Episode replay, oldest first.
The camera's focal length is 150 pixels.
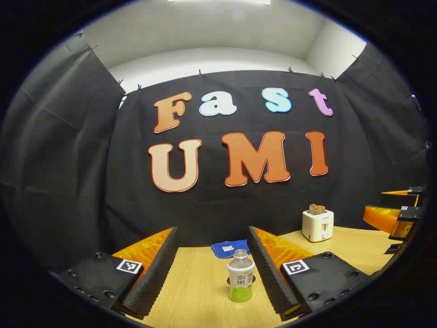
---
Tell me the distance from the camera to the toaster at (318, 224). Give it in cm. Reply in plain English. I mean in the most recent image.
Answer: Roughly 49.5 centimetres.
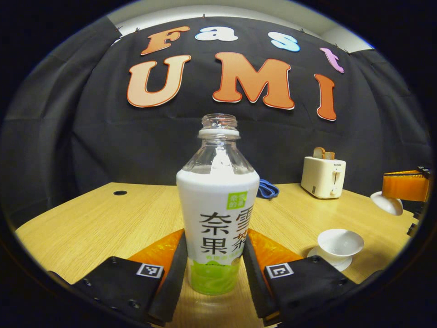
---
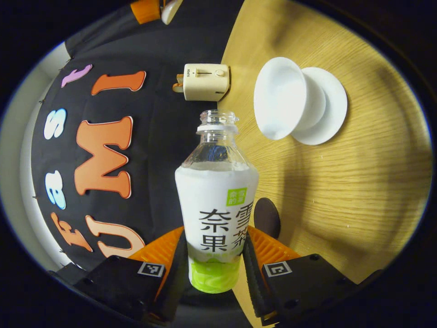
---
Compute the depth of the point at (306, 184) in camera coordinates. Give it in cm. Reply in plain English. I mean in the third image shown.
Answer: It's roughly 13.7 centimetres from the lens.
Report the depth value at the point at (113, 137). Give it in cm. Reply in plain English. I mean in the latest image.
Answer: Its depth is about 46.5 centimetres.
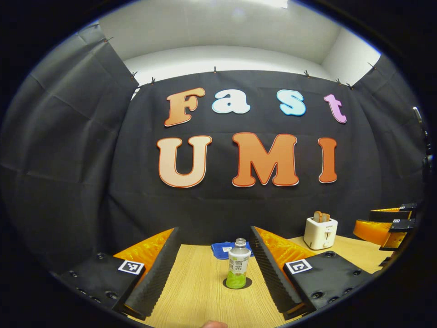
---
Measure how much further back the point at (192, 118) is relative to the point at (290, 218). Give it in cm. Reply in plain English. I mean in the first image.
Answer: About 13.4 centimetres.
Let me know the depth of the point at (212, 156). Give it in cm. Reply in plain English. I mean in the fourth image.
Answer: Approximately 72.7 centimetres.
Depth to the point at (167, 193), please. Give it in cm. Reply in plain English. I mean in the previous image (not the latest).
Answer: It's roughly 52.3 centimetres from the lens.
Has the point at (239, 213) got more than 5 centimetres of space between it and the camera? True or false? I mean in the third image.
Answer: true
